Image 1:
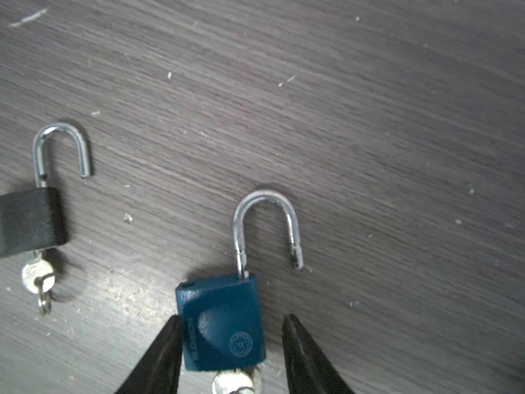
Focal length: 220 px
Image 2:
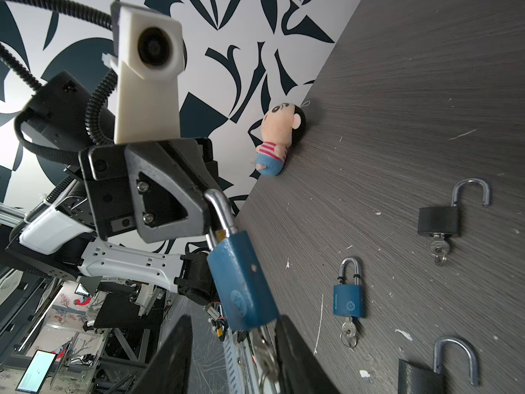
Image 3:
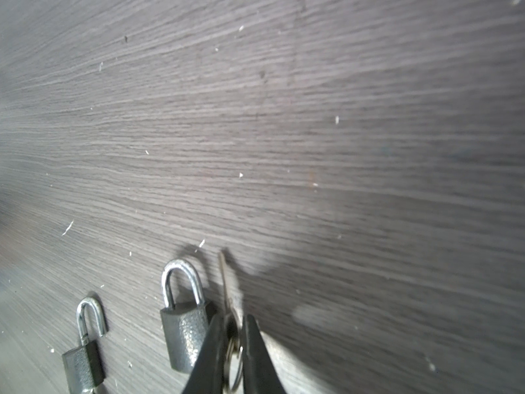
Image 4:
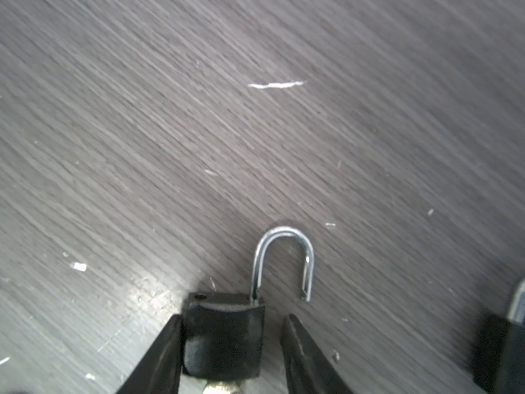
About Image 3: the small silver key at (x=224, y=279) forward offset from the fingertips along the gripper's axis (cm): 2
